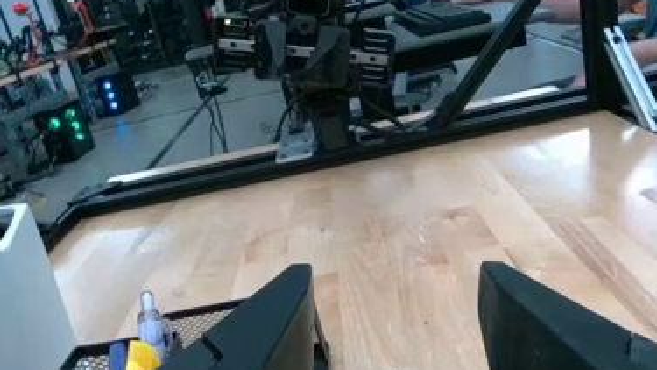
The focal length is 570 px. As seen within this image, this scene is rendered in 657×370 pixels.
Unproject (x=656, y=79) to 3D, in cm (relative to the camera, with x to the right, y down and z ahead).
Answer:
(44.8, -14.4, 76.2)

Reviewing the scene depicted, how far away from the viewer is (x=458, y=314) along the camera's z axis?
40.2cm

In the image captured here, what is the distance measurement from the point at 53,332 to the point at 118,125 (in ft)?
17.131

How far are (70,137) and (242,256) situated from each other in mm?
4534

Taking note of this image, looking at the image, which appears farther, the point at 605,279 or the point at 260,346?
the point at 605,279

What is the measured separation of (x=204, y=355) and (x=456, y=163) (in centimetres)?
63.6

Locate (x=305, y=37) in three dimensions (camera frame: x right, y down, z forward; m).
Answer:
(-0.023, -0.147, 0.568)

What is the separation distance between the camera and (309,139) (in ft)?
2.721

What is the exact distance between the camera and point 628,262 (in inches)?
16.28

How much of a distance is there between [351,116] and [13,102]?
4611 mm

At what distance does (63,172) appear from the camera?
427.1cm

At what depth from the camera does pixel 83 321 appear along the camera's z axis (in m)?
0.512

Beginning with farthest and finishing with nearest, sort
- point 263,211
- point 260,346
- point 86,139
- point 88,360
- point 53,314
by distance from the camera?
point 86,139
point 263,211
point 53,314
point 88,360
point 260,346

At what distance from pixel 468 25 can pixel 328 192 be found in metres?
0.714

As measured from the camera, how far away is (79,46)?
4807 mm

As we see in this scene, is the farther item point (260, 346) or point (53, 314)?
point (53, 314)

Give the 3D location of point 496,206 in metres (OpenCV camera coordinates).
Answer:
(0.164, 0.020, 0.549)

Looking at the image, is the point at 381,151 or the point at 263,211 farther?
the point at 381,151

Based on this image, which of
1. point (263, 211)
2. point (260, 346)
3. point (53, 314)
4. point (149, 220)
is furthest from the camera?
point (149, 220)

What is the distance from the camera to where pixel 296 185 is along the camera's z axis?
736 millimetres

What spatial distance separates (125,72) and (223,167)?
4.486 m

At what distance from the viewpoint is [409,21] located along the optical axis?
1.376m

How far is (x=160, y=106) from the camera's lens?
17.684 ft
